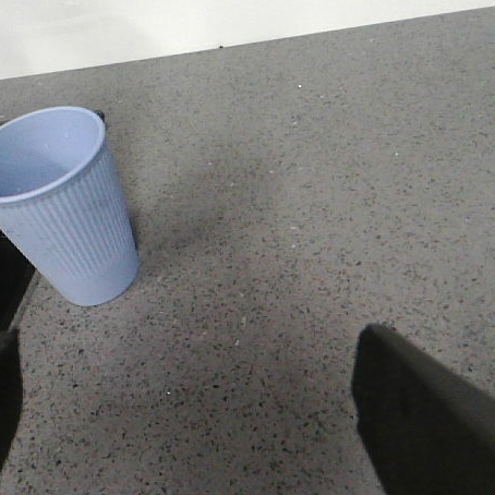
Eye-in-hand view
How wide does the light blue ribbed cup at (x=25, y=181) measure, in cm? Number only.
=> 7.2
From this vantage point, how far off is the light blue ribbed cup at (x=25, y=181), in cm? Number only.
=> 33.1
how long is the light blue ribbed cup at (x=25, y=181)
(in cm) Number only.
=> 11.8
